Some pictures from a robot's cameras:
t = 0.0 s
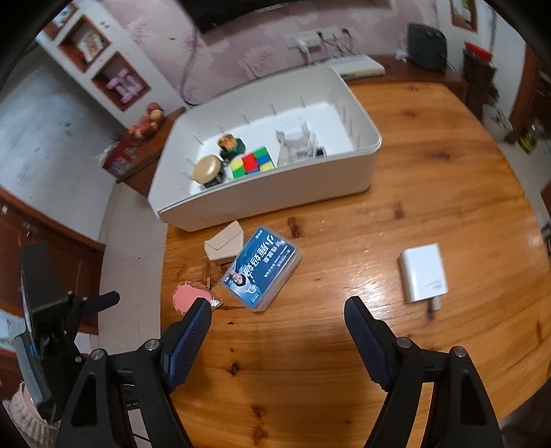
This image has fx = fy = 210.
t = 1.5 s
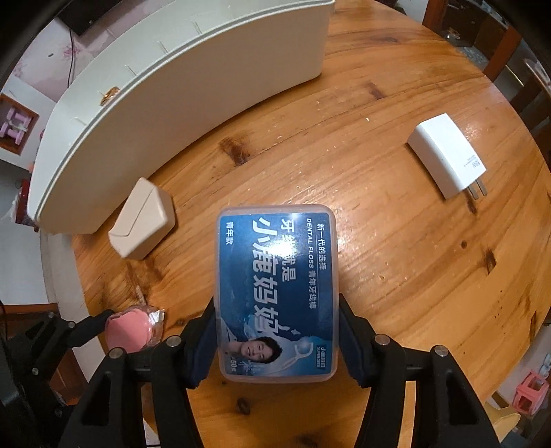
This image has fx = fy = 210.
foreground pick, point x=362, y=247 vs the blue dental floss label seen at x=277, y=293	blue dental floss label seen at x=277, y=293
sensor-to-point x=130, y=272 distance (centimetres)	13.3
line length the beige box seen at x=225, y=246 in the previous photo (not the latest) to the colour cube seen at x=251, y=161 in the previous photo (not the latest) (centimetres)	11.1
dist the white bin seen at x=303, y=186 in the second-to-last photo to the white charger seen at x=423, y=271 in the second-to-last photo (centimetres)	15.6
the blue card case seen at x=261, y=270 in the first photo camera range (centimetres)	22.0
